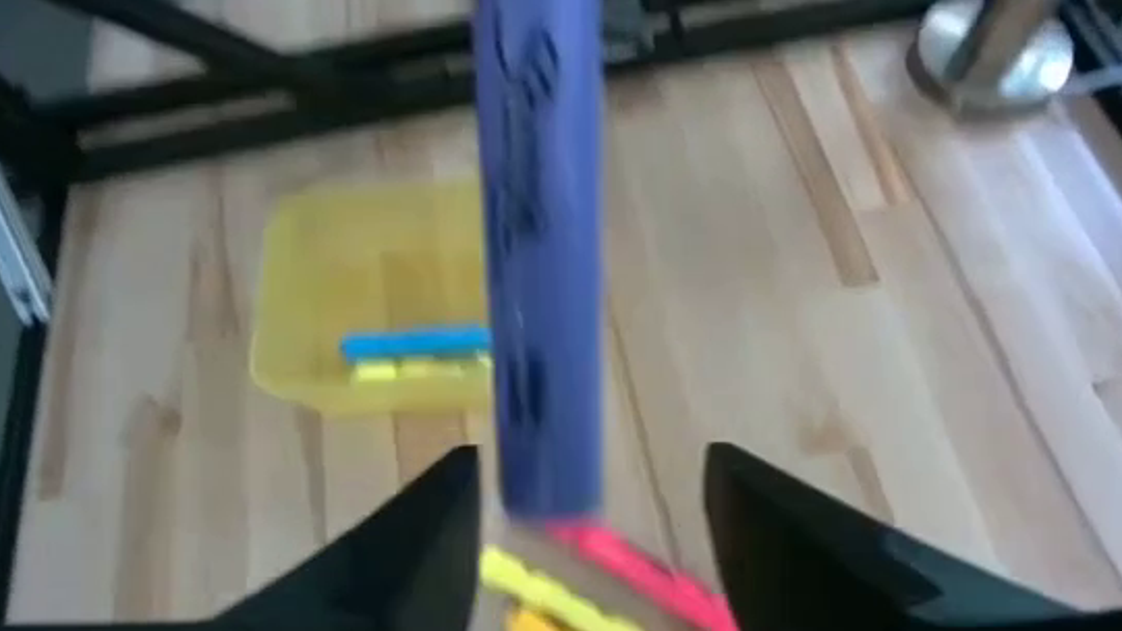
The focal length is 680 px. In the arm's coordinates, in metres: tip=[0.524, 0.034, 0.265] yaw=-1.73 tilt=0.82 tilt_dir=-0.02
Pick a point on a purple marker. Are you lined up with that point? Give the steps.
Purple marker: pixel (544, 266)
Spot straight below the gripper: (606, 480)
Offset right in the image ~ -0.006 m
Offset up in the image ~ 0.022 m
Image right, in the arm's axes = (cos(yaw), sin(yaw)) = (cos(-1.73), sin(-1.73)) = (-0.159, -0.987)
Image up, in the arm's axes = (-sin(yaw), cos(yaw)) = (0.987, -0.159)
Move = offset right * image right + offset up * image up = -0.006 * (-0.159, -0.987) + 0.022 * (0.987, -0.159) = (0.023, 0.002) m
New position = tip + move = (0.524, 0.034) + (0.023, 0.002) = (0.547, 0.036) m
Length of the move = sqrt(0.023**2 + 0.002**2) = 0.023 m
Lined up (within 0.02 m)? 0.023 >= 0.02, so no
